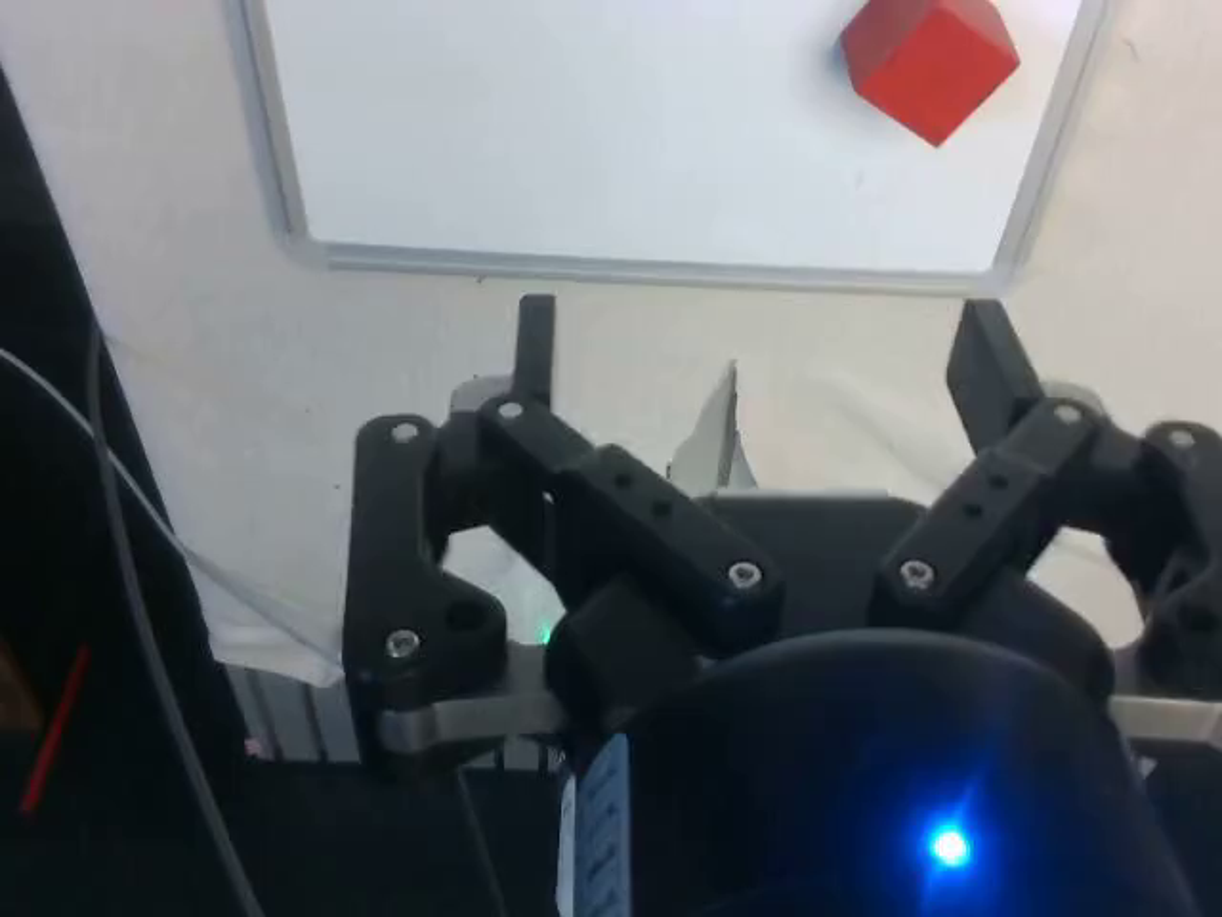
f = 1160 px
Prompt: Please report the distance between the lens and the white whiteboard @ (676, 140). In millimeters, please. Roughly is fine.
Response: 573mm

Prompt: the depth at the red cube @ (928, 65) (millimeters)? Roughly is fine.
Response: 482mm

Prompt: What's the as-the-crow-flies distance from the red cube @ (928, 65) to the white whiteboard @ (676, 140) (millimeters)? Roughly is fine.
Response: 134mm

